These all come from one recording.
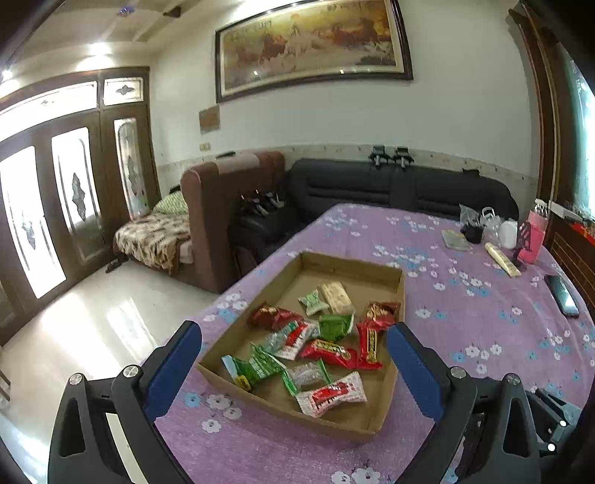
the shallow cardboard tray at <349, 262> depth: 416 millimetres
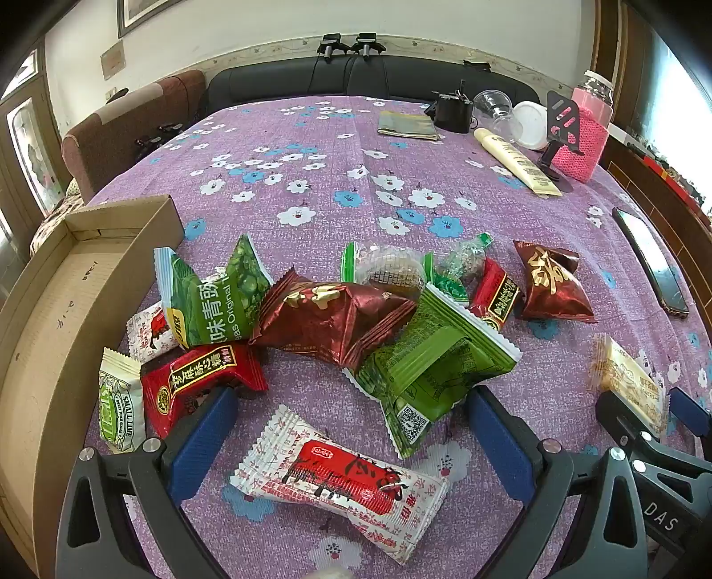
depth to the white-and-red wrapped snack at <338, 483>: 80 millimetres
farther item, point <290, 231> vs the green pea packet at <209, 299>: point <290, 231>
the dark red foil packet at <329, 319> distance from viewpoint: 108 millimetres
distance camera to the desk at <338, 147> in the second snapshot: 264 millimetres
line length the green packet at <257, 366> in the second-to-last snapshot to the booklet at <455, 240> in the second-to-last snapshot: 615 millimetres
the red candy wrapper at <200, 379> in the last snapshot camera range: 98 millimetres
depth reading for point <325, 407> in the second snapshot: 110 millimetres
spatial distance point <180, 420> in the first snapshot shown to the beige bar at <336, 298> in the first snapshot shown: 284 millimetres
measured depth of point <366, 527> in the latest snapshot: 73 millimetres
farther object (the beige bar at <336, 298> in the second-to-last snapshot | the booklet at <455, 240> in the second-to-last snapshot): the booklet
